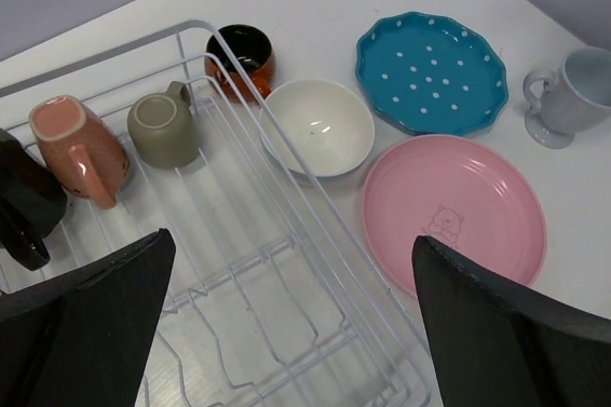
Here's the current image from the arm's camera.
**Question:** Is the claw left of the black mug located at 15,201? Return JSON.
**Answer:** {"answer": false}

**Question:** fingertips past the black mug located at 15,201 after moving the gripper 90 mm forward? Return JSON.
**Answer:** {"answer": false}

**Question:** Tell me the move, in the camera's own directions (left/right, up/down, forward/back), that brings the pink mug located at 83,153 to where the black mug located at 15,201 is. (in millimeters) No need to be exact. Positive means left and up and forward. Return JSON.
**Answer:** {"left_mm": 48, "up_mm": -40, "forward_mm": -15}

